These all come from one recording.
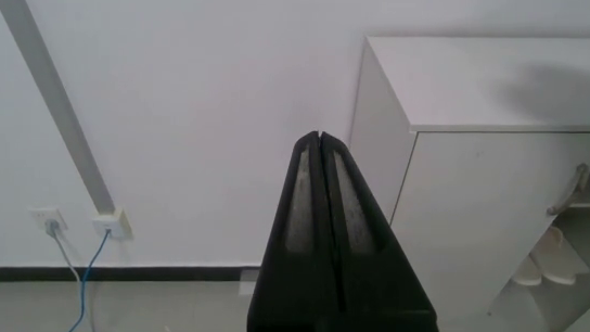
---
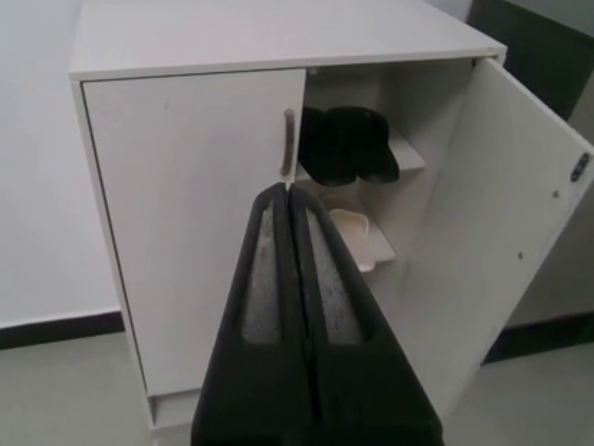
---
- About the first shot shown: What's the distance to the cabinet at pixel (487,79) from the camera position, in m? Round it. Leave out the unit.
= 0.45
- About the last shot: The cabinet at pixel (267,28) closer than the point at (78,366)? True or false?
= True.
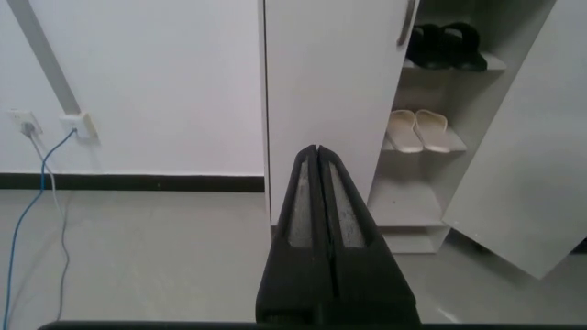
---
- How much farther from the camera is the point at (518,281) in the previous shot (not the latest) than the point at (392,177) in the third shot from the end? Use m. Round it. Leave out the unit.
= 0.12
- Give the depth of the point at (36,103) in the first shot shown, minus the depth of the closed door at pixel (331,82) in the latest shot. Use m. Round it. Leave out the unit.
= 0.12
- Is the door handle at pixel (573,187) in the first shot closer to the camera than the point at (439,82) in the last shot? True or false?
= True.
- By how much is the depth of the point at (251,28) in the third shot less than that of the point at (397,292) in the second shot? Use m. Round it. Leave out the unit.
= 0.17
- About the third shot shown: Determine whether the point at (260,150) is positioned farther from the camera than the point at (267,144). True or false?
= True.
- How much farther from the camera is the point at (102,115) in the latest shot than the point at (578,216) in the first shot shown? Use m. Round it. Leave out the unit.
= 0.11
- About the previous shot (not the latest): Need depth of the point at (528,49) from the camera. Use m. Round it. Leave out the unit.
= 0.70
